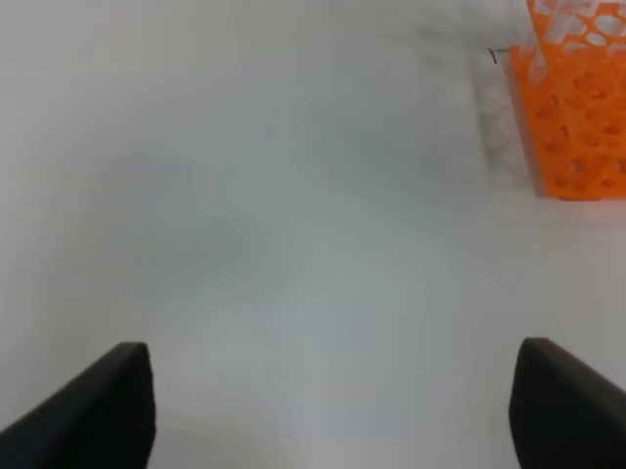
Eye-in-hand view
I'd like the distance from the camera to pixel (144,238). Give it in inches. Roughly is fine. approximately 16 in
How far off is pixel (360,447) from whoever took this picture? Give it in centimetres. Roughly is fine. approximately 34 cm
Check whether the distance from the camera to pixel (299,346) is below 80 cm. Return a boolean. true
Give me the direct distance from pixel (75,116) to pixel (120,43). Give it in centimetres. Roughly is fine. approximately 9 cm
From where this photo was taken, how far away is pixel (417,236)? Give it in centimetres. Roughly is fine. approximately 43 cm
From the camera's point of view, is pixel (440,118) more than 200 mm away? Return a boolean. true
